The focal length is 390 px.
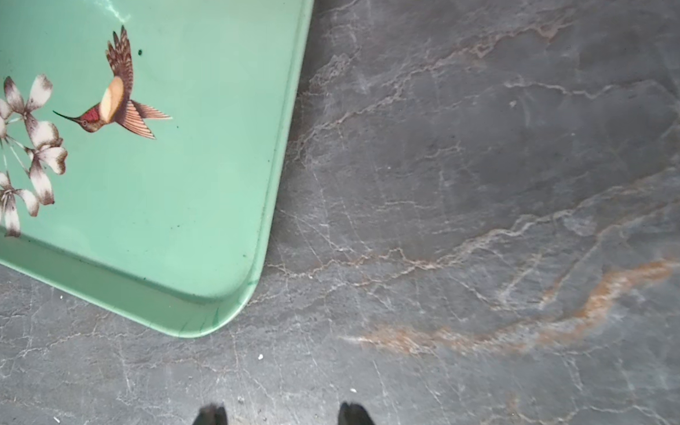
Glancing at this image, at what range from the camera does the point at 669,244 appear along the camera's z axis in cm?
15.6

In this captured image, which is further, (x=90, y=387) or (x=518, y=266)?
(x=90, y=387)

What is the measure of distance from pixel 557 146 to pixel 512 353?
0.252ft

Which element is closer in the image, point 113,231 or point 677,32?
point 677,32

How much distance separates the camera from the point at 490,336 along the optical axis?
16.8cm

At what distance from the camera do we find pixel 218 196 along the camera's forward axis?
19.0cm

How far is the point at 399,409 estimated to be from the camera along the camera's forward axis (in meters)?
0.176

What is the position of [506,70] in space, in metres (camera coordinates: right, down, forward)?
(0.064, -0.053, 0.165)

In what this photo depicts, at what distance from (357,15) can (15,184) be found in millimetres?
230

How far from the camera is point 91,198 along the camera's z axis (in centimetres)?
20.8

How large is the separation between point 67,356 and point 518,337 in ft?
0.805

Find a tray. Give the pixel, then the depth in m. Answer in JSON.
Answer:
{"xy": [159, 230], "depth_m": 0.198}

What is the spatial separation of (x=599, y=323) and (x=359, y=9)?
151mm

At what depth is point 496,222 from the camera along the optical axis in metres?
0.167

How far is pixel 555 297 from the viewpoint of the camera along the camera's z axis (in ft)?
0.535

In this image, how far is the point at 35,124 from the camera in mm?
216

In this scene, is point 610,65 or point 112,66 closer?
point 610,65

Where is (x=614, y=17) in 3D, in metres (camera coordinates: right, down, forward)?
(0.098, -0.067, 0.157)
